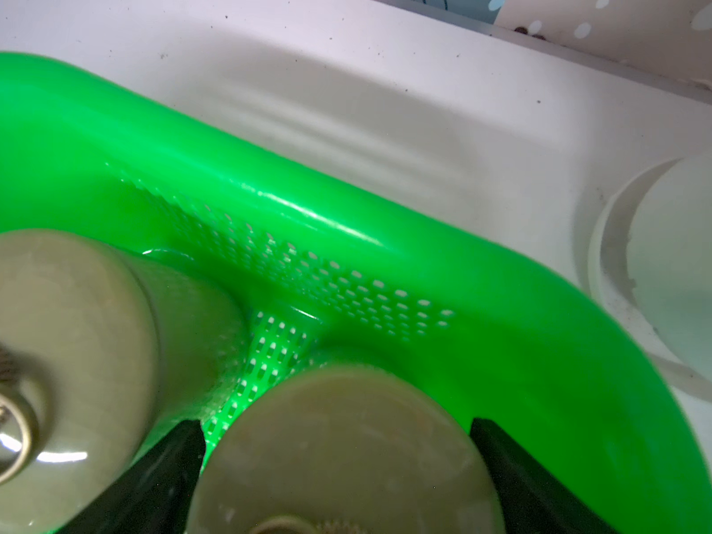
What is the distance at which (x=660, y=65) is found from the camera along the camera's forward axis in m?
0.217

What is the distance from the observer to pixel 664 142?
0.630 feet

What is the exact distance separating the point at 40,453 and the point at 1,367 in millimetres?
21

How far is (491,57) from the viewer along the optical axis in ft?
0.654

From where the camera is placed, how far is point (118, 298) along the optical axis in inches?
3.01

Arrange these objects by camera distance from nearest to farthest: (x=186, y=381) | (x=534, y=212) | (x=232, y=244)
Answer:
(x=186, y=381) < (x=232, y=244) < (x=534, y=212)

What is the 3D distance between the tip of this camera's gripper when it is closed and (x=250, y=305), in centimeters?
8.8

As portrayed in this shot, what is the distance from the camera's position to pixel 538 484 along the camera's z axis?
0.070m

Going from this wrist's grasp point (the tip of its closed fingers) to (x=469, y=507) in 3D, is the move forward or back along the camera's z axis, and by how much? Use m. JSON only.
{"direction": "back", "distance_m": 0.030}

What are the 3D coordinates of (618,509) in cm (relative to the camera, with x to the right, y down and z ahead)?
(6.3, 5.5, 7.8)

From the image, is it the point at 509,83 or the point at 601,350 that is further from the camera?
the point at 509,83

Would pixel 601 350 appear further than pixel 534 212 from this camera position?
No

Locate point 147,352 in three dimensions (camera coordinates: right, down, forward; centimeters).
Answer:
(-5.7, 2.2, 7.7)

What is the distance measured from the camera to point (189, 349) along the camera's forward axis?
0.098 m

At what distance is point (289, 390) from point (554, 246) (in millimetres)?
170

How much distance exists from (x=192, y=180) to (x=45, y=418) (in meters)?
0.064

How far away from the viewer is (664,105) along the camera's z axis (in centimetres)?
19.8

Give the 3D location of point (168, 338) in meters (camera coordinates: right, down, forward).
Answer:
(-0.057, 0.020, 0.086)

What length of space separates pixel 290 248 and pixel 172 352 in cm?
4.6

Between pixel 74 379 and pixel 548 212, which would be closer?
pixel 74 379

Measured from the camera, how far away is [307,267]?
102 mm

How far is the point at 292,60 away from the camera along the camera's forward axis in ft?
0.625

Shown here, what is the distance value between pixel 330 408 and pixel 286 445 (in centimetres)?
1.2

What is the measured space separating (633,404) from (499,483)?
0.115 feet

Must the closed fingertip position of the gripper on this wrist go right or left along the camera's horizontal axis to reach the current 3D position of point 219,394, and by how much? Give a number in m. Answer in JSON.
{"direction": "left", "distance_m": 0.054}

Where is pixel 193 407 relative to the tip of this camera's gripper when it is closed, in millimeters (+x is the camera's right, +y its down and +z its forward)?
(-53, -2, 10)

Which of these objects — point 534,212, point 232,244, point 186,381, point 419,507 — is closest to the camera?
point 419,507
